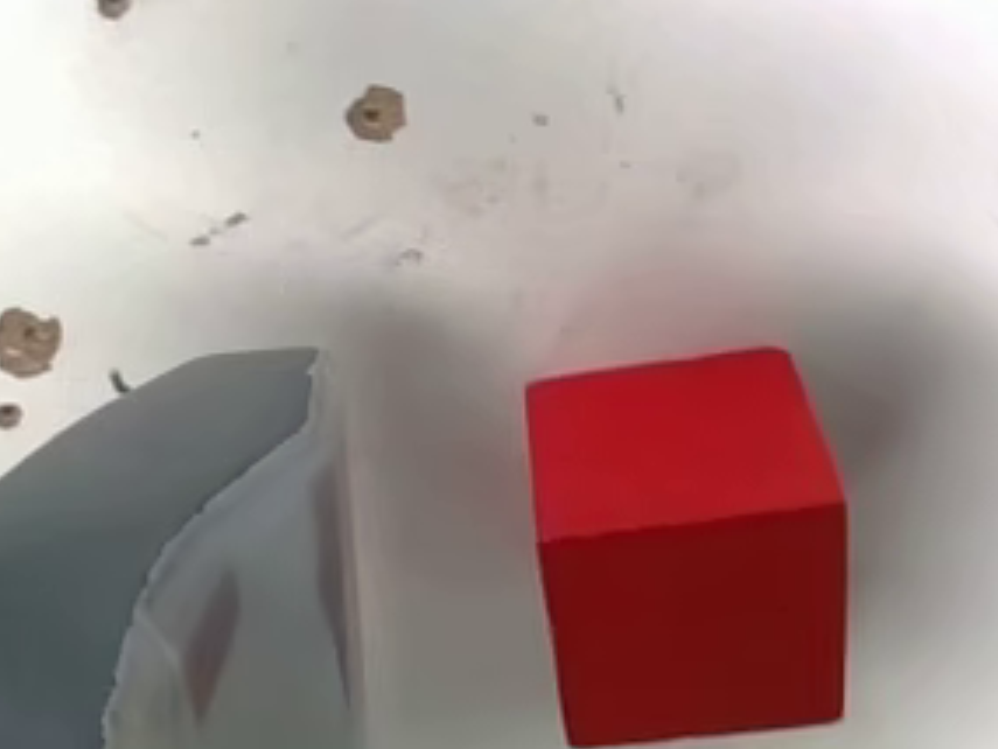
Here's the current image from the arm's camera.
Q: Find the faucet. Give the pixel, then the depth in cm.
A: Not in this picture
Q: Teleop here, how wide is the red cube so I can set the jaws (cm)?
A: 3.8
